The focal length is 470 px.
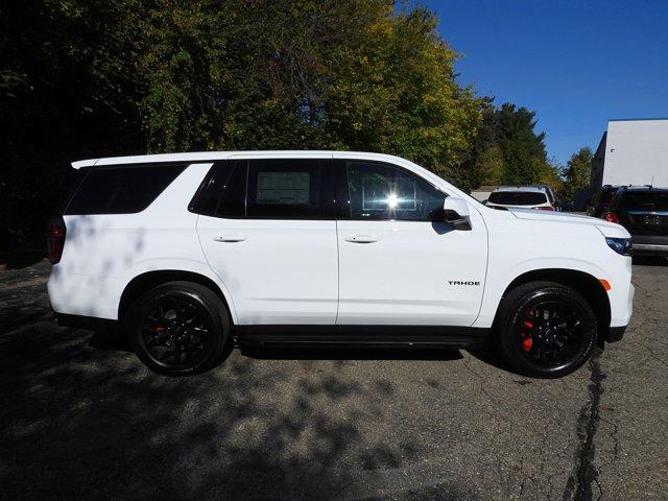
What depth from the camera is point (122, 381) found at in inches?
154

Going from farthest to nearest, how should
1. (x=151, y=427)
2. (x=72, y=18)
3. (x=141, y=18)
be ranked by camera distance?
(x=141, y=18)
(x=72, y=18)
(x=151, y=427)

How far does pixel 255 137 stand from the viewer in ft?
41.3

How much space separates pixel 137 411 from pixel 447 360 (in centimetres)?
267

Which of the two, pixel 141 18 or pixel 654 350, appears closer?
pixel 654 350

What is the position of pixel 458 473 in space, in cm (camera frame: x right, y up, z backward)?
(72, -129, -272)

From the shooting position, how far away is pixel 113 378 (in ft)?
13.0

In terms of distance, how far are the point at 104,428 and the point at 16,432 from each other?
0.55m

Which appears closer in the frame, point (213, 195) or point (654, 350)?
point (213, 195)

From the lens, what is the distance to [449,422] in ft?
10.8

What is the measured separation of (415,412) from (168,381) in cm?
204

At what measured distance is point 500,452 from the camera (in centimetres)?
293

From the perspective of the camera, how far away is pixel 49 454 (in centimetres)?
287

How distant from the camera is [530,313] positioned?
3.87 m

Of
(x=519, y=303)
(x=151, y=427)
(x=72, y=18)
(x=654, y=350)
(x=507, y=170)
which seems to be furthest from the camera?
(x=507, y=170)

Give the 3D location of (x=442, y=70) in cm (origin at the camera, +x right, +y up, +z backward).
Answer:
(510, 849, -2214)

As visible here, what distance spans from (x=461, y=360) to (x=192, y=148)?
9.58 m

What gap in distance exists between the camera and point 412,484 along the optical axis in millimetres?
2611

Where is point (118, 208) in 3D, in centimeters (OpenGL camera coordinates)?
(-179, 35, -390)

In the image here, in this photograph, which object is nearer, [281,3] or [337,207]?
[337,207]

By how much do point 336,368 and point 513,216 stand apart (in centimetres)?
199

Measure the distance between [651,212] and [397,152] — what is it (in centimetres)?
992

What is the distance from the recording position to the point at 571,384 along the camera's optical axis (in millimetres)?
3871
